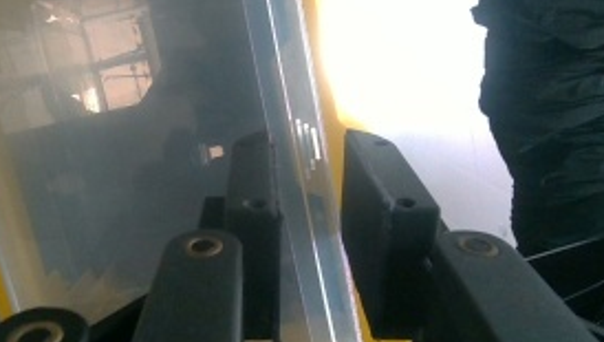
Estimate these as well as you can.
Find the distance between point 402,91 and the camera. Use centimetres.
The camera is 175.3 centimetres from point 402,91.
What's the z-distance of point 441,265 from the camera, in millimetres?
The camera is 72 millimetres from point 441,265.
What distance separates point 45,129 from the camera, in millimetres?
Depth: 99 millimetres.
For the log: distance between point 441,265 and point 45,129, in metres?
About 0.084 metres, straight-line.
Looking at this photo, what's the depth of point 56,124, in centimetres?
It's about 10.0 centimetres away.
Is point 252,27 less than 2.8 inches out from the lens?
no
